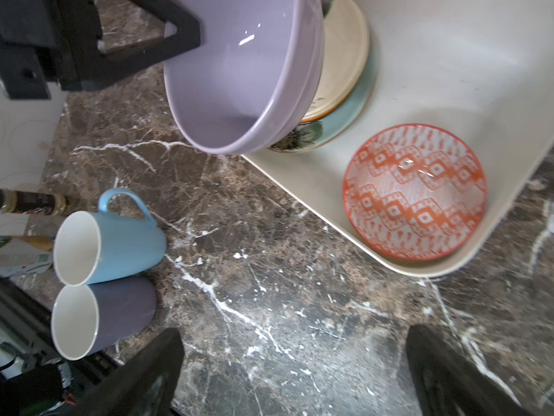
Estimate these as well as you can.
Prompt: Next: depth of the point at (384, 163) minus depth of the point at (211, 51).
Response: around 6.6cm

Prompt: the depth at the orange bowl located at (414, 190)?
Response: around 24.3cm

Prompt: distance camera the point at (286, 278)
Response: around 30.0cm

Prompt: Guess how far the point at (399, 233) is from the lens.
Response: around 23.5cm

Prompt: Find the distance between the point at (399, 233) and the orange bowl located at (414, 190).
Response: around 4.9cm

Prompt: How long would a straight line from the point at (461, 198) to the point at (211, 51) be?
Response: around 24.5cm

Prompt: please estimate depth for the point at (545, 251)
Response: around 20.3cm

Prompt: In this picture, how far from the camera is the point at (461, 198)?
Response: around 20.4cm

